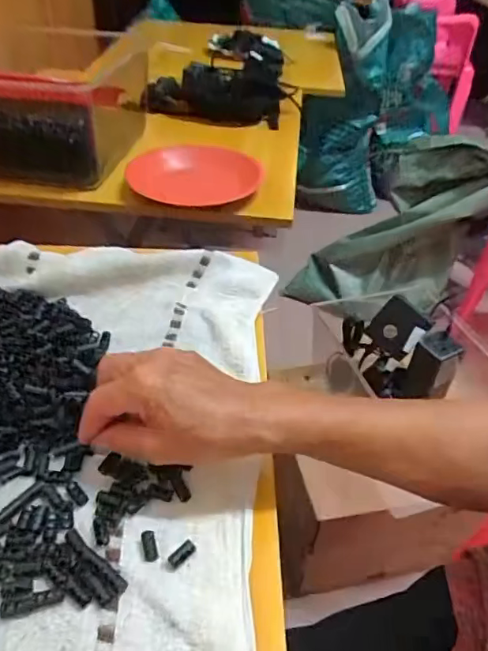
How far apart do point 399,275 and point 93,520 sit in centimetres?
101.3

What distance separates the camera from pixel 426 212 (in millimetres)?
1169

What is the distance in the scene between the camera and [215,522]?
1.163 feet

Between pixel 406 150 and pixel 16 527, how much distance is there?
3.856ft

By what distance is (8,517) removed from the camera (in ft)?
1.15

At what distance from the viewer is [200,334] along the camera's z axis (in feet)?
1.64

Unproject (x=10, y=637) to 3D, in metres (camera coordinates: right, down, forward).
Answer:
(-0.138, 0.184, 0.301)

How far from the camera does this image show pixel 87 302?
52.3 centimetres

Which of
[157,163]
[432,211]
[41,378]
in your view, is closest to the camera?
[41,378]

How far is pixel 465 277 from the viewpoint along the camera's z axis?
1439 mm

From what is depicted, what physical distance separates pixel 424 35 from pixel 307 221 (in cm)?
62.1

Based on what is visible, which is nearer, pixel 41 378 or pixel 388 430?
pixel 388 430

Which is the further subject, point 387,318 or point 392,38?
point 392,38

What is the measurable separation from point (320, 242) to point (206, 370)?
1486mm

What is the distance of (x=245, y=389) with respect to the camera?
13.65 inches

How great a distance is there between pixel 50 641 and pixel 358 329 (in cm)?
59.8

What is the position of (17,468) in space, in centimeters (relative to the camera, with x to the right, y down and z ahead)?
(-16.8, 10.6, 37.8)

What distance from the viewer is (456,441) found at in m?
0.35

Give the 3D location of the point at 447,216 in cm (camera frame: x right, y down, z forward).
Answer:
(45.5, -24.5, 114.2)

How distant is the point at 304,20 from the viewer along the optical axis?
1.48m

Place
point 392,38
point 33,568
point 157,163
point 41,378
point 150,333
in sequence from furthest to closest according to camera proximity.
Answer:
point 392,38 → point 157,163 → point 150,333 → point 41,378 → point 33,568

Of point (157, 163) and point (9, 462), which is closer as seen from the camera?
point (9, 462)

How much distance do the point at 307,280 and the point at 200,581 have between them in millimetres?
1050
